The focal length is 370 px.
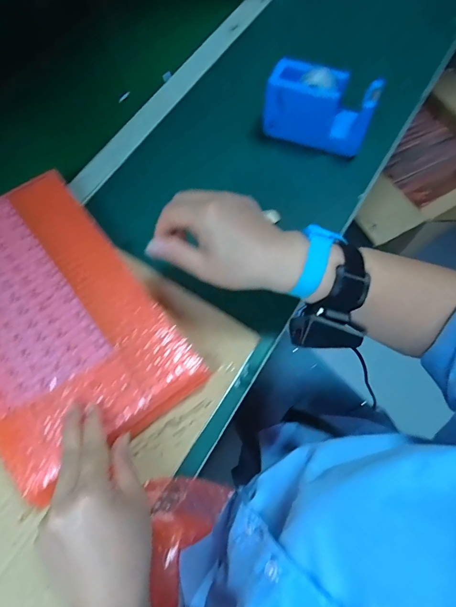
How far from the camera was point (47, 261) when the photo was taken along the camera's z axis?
40.9cm

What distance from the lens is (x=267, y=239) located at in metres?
0.335

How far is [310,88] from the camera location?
43.6cm

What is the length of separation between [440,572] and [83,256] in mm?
395

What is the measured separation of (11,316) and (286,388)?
1.329 feet

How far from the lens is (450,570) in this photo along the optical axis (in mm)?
180

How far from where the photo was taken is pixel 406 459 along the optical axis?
0.784 ft

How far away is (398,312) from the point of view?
14.91 inches

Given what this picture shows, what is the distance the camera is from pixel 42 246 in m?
0.415

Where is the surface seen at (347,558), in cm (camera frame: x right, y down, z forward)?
(6.9, 14.6, 21.5)

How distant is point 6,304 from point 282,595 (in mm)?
357

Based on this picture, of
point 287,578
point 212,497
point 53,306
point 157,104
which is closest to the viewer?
point 287,578

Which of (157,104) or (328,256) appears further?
(157,104)

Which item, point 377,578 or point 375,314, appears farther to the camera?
point 375,314

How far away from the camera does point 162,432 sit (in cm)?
36.7

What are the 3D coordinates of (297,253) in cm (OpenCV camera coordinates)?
(6.1, -4.4, 33.0)

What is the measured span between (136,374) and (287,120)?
14.21 inches

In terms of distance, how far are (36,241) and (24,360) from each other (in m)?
0.136

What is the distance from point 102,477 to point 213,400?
12.7 cm

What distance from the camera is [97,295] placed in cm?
39.6

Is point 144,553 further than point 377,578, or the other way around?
point 144,553

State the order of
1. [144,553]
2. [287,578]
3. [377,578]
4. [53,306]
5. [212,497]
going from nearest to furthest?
[377,578] < [287,578] < [144,553] < [212,497] < [53,306]

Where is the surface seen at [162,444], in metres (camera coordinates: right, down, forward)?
(-0.062, 0.135, 0.359)
